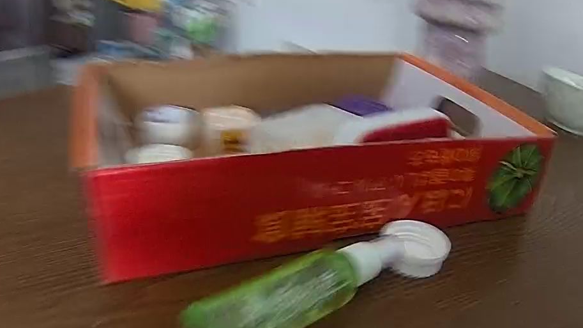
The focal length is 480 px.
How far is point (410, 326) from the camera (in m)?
0.238
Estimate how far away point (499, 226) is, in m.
0.325
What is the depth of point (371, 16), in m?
1.150
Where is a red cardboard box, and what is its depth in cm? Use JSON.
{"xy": [174, 217], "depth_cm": 24.0}
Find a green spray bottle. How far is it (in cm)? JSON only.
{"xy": [248, 318], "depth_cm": 20.6}
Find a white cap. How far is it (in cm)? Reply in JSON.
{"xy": [415, 249], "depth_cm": 26.6}
